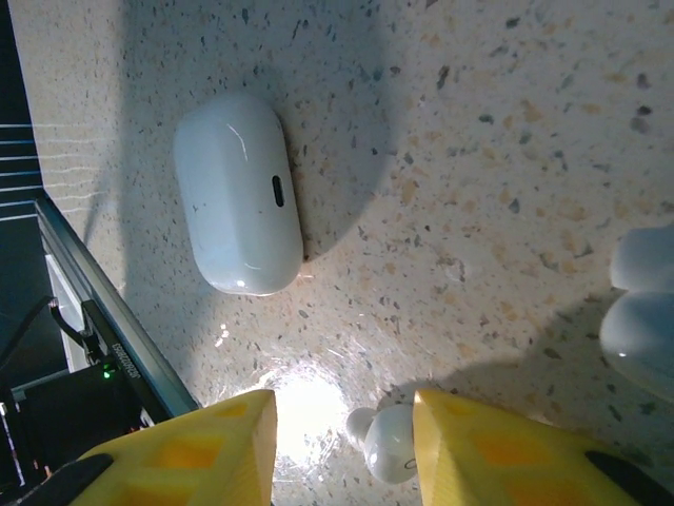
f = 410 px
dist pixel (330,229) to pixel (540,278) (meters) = 0.057
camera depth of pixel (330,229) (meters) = 0.116
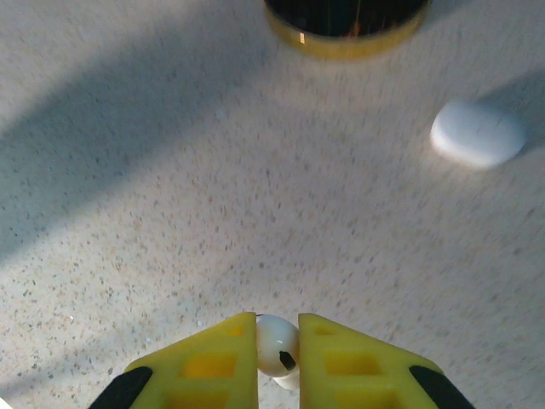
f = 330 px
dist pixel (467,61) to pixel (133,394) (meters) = 0.325
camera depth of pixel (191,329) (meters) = 0.246
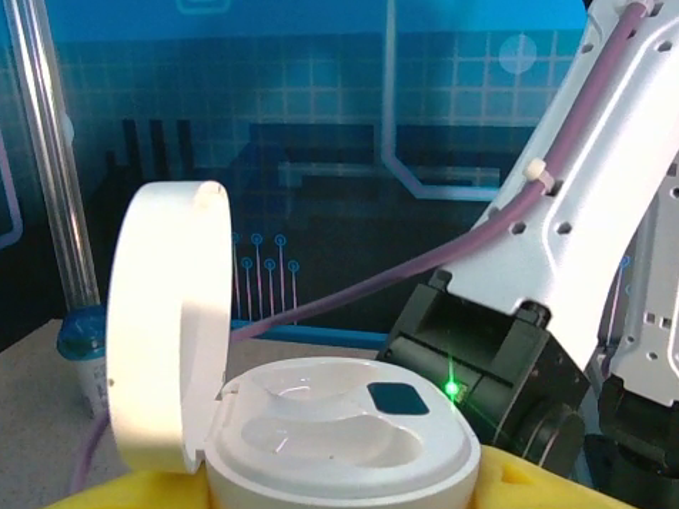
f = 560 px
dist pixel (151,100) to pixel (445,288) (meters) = 0.665
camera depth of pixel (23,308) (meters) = 0.811
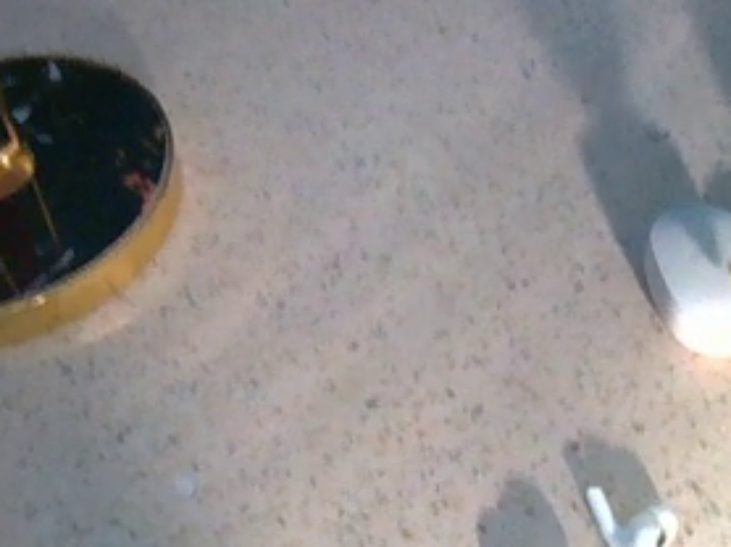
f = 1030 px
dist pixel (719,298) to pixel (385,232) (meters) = 0.136
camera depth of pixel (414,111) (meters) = 0.477
